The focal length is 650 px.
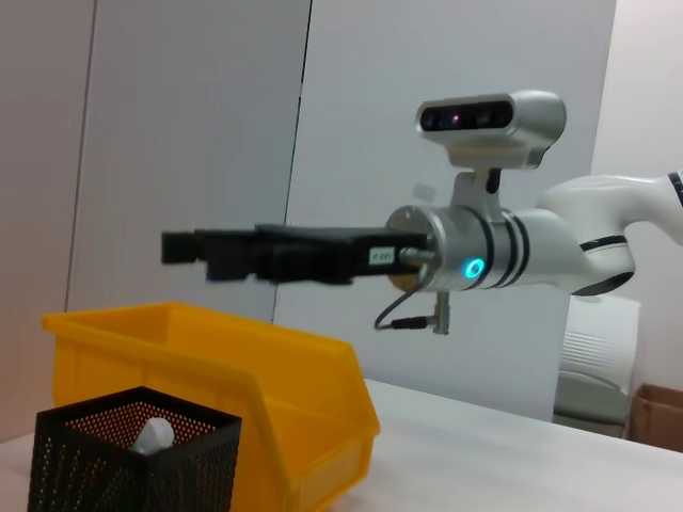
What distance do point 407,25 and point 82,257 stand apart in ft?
1.79

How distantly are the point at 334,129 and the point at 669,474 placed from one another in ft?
1.94

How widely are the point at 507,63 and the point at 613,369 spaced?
2.10 m

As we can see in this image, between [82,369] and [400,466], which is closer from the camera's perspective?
[82,369]

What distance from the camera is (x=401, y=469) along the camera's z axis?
59.5 cm

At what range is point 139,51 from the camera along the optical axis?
62.9 centimetres

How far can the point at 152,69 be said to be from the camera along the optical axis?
648 millimetres

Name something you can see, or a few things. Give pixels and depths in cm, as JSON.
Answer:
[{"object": "yellow trash can", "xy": [268, 374], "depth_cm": 54.5}, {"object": "pen holder", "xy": [127, 469], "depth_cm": 28.7}]

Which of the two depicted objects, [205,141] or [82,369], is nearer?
[82,369]

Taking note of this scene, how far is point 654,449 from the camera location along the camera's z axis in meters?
0.76

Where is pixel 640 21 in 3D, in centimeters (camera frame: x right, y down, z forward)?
(122.5, -95.0, 262.0)

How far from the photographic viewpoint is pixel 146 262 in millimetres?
680

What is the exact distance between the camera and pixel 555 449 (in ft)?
2.33

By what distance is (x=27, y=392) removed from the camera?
1.838 feet

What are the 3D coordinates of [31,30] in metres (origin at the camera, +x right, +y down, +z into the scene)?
(-0.237, -0.179, 0.514)

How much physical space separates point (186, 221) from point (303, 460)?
32.6cm

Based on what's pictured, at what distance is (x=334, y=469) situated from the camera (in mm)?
447

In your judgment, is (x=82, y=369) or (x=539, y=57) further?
(x=539, y=57)
